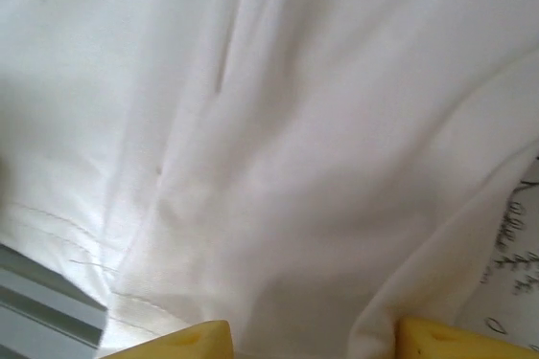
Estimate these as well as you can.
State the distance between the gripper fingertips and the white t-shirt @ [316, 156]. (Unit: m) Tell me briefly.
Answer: Right now, the white t-shirt @ [316, 156] is 0.045 m from the gripper tips.
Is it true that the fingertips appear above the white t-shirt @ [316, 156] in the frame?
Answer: No.
